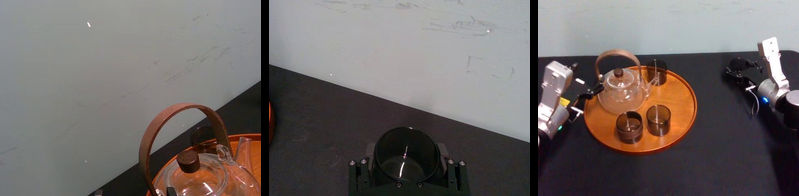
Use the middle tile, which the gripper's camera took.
depth from camera for the point at (377, 95)
I need it in m. Digits only.
0.35

Tell me the distance from the viewpoint to the point at (320, 167). I need it in m. Digits only.
0.21

Next: the point at (298, 40) or the point at (397, 42), which is closer to the camera?
point at (397, 42)

How far would I have to move to get from the point at (280, 93) to the point at (298, 40) in a straight line, in m? Digits only.
0.12

How far is the point at (312, 139) from where the picture was taken, in m? Digits only.
0.24

From where this photo was taken, how far away is the point at (280, 93), in m? Digits only.
0.32

Determine whether the point at (399, 70) is located at a distance greater than 0.2 meters from the camera.
yes

